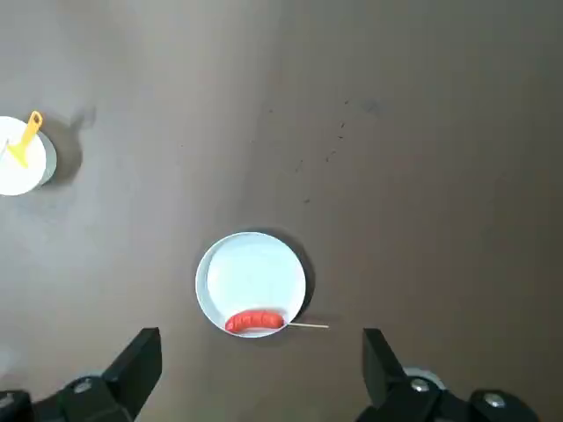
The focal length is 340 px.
[INFO] camera range to the point at (98, 187): 56.6 centimeters
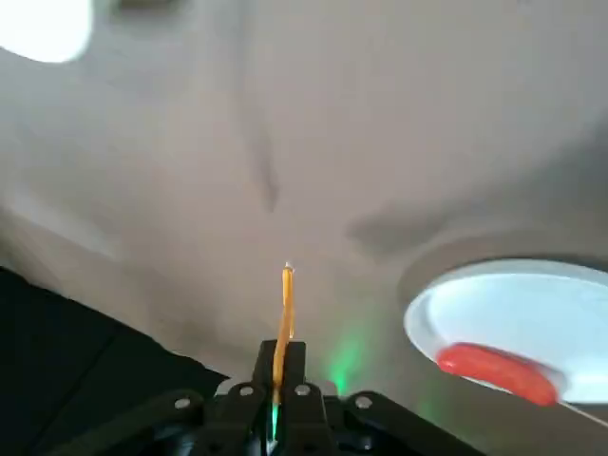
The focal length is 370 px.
[INFO] camera range to the point at (487, 135): 18.8 centimeters
